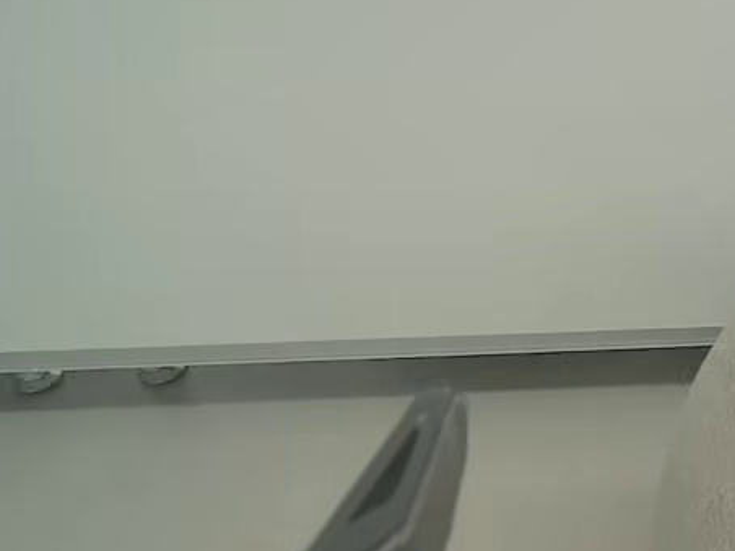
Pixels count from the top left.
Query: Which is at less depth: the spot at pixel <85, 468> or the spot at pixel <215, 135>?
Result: the spot at pixel <215, 135>
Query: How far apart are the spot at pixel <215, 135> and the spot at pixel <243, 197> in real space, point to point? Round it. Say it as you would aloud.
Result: two inches
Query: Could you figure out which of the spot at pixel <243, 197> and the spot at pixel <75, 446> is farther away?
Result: the spot at pixel <75, 446>
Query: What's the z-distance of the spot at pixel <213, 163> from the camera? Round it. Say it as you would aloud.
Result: twenty-three inches
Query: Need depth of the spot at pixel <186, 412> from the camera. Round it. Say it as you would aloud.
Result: twenty-nine inches
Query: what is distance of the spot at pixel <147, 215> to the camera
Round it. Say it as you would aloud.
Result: twenty-four inches
